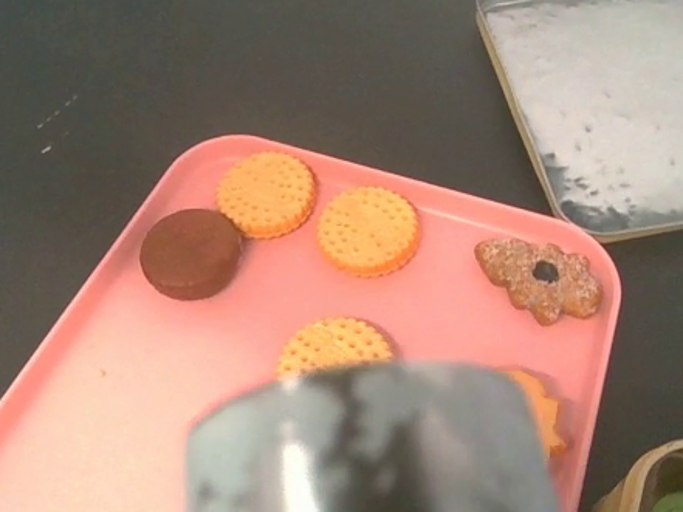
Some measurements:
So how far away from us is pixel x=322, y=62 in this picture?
391 mm
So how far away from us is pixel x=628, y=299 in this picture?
291 mm
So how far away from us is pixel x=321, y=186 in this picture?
333 mm
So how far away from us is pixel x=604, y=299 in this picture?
284 mm
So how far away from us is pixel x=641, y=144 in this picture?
333 mm
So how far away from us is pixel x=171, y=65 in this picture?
399 mm
